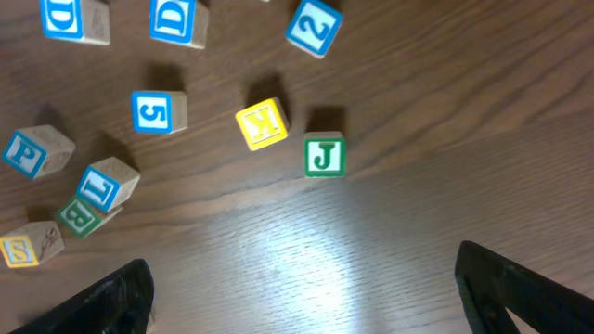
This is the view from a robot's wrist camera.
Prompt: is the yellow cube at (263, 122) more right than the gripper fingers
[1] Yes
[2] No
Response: [2]

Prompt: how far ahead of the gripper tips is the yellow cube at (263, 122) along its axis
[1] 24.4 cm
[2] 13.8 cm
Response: [2]

